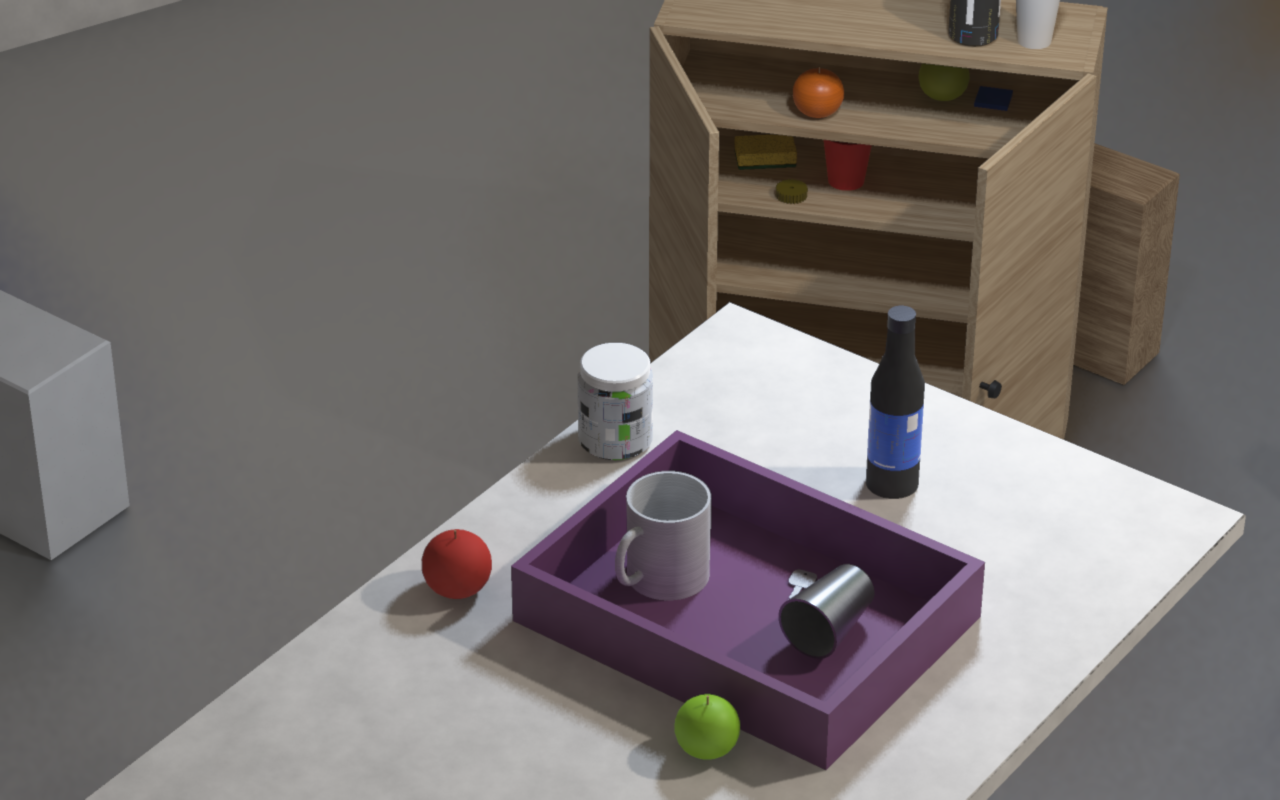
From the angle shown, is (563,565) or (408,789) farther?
(563,565)

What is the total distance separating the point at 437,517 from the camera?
5.027 meters

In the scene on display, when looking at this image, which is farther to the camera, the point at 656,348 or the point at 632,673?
the point at 656,348

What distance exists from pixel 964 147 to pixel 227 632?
51.74 inches

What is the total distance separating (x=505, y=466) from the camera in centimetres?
513.5

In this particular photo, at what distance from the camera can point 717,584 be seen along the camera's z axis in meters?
3.468

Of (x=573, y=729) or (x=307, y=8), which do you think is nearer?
(x=573, y=729)

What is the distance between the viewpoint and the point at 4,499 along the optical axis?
493.3cm

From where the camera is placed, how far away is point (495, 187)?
5.819 m

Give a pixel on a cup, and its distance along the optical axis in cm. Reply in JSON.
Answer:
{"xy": [826, 611], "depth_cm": 332.6}

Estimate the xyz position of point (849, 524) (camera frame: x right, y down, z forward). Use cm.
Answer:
(22.6, 13.4, 346.2)

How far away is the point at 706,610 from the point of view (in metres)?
3.432

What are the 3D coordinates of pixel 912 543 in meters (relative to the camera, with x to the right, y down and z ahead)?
(0.290, 0.153, 3.417)

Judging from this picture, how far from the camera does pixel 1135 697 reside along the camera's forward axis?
15.355ft

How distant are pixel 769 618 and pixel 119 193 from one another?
2684 mm

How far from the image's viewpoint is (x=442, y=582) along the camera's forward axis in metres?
3.414

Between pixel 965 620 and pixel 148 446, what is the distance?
2121 millimetres

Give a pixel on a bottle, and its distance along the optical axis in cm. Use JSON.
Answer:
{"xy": [896, 412], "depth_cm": 352.6}

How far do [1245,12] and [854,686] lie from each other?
344.3 centimetres
